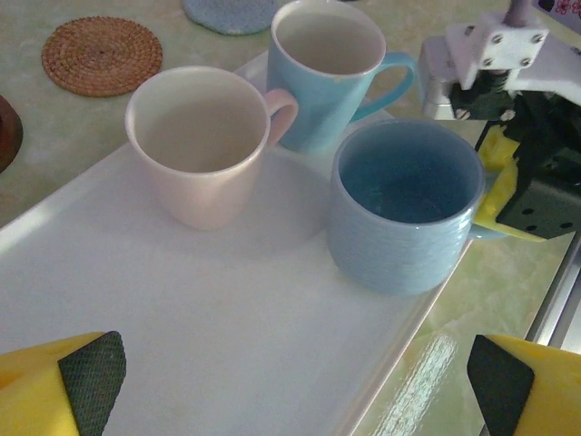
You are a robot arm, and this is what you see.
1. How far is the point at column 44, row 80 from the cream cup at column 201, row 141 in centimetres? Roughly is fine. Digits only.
18
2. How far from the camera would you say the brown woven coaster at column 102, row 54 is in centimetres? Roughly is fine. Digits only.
34
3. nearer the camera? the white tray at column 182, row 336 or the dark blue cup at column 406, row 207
white tray
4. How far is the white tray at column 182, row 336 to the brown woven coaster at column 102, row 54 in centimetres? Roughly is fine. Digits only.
28
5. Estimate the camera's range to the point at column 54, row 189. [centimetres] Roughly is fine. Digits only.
28
